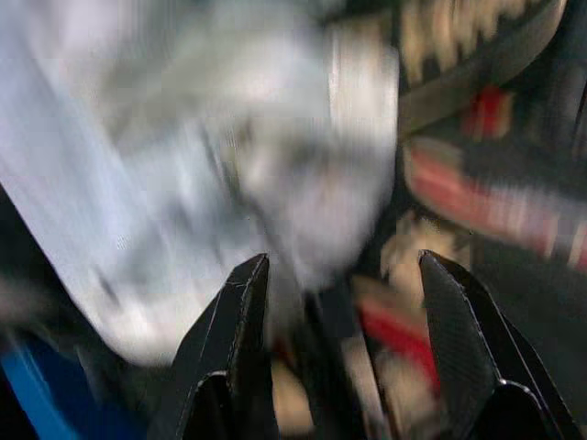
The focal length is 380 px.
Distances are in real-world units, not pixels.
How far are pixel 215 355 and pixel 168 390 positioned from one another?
10 mm

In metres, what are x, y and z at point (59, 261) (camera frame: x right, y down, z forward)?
(-0.089, 0.014, 0.139)

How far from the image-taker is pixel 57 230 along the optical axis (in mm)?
132

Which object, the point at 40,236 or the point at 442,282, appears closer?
the point at 442,282

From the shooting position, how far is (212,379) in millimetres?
69

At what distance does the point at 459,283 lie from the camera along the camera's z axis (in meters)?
0.087

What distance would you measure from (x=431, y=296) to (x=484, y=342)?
0.031 metres

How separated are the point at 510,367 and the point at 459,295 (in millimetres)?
18

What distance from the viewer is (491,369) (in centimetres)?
6.8

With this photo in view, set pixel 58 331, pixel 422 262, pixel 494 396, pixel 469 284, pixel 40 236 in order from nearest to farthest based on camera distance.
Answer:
1. pixel 494 396
2. pixel 469 284
3. pixel 422 262
4. pixel 40 236
5. pixel 58 331

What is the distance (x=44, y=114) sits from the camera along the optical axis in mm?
114

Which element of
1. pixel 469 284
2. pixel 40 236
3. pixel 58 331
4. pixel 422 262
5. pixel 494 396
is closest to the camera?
pixel 494 396

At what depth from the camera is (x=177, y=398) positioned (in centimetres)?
6.8

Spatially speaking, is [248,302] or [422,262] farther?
[422,262]

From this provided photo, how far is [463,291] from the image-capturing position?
84 mm

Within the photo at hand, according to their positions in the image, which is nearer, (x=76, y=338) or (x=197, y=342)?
(x=197, y=342)

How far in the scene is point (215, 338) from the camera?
0.074 meters

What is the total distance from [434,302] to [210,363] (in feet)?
0.198

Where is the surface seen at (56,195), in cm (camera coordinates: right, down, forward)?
(-8.2, -0.9, 12.6)

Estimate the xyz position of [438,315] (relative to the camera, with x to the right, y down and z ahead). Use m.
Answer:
(0.036, 0.024, 0.096)

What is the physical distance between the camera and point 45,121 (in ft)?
0.377
